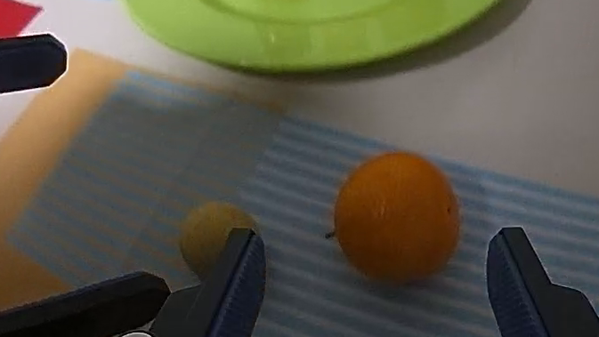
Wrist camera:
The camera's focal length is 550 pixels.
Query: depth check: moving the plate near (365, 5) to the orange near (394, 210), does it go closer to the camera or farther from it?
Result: closer
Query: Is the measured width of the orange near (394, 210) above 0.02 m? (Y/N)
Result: Y
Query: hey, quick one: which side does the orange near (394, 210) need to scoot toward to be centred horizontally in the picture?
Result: left
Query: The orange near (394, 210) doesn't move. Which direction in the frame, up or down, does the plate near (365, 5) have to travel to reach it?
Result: down
